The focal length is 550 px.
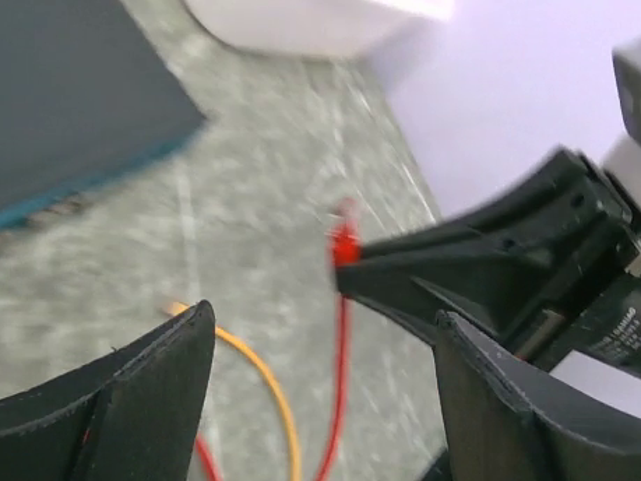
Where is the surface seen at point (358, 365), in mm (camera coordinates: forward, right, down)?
(526, 37, 121)

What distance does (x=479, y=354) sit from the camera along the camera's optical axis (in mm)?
106

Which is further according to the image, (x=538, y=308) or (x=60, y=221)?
(x=60, y=221)

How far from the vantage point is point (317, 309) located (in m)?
0.516

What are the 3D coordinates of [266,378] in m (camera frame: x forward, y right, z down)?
(0.442, -0.044, 0.111)

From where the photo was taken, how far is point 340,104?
686mm

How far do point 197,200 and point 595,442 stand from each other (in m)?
0.430

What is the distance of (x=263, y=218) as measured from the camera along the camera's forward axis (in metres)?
0.512

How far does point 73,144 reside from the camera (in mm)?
353

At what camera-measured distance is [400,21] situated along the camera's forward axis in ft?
2.050

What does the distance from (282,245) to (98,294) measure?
0.187 m

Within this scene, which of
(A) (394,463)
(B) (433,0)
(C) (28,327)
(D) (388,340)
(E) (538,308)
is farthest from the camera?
(B) (433,0)

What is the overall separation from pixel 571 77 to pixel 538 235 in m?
0.531

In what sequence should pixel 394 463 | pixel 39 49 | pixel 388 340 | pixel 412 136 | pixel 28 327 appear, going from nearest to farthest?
pixel 28 327, pixel 39 49, pixel 394 463, pixel 388 340, pixel 412 136

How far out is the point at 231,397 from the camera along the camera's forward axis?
41.4 centimetres

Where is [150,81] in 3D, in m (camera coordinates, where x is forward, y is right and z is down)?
(0.419, -0.128, -0.119)

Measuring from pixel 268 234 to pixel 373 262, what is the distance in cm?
26.9

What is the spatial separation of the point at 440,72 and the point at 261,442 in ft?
1.832

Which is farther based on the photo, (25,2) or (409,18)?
(409,18)

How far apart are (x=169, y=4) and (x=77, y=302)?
0.318 m

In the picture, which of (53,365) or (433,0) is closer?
(53,365)

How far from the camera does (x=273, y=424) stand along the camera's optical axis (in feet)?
1.410

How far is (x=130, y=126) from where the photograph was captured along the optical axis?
1.279ft
